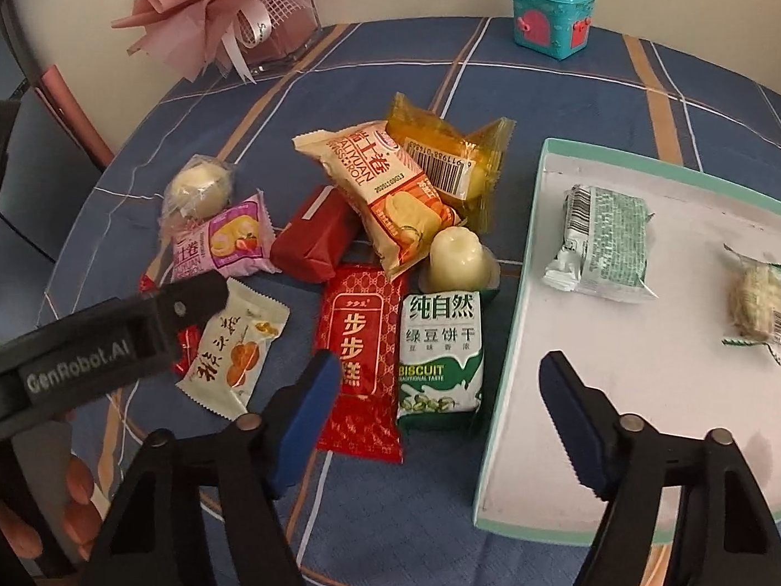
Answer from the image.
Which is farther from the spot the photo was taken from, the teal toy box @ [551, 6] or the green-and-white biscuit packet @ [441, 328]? the teal toy box
